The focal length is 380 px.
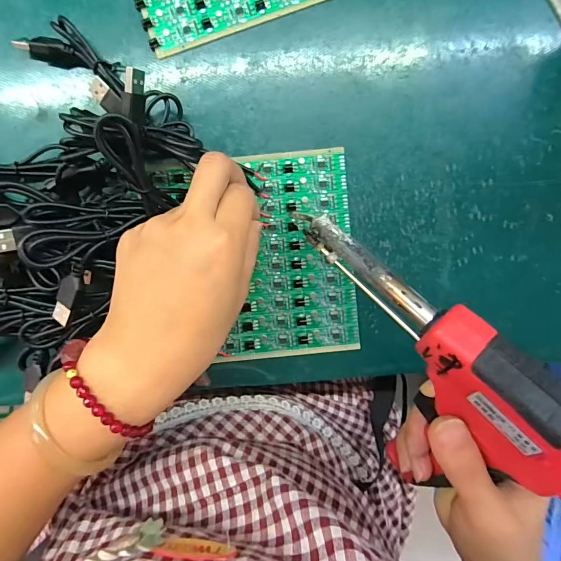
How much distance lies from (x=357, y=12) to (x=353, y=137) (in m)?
0.083

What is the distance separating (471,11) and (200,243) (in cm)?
24.6

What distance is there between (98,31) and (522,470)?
0.351 metres

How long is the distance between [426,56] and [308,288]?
0.588 feet

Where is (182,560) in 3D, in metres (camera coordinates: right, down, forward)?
(-0.049, 0.135, 0.195)

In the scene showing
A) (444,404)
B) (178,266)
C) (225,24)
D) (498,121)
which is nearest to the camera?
(178,266)

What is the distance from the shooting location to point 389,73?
25.5 centimetres

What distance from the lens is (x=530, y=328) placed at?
294 millimetres

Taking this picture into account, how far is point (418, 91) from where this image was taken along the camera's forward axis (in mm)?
260

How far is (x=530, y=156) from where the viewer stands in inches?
10.75

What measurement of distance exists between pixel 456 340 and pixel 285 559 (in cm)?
14.3

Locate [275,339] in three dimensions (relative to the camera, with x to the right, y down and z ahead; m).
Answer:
(-0.004, 0.041, 0.277)

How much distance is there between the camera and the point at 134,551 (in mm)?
195

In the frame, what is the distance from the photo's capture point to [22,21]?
22.8cm

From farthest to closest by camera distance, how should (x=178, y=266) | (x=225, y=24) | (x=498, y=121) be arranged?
1. (x=498, y=121)
2. (x=225, y=24)
3. (x=178, y=266)

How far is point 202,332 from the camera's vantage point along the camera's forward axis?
0.189 m

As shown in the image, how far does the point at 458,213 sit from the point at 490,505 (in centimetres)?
17.4

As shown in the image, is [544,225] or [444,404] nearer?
[444,404]

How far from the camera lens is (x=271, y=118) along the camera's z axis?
0.255 m

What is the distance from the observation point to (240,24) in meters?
0.241

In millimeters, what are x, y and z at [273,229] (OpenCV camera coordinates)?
(-5, -37, 266)

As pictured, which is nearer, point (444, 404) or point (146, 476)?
point (444, 404)
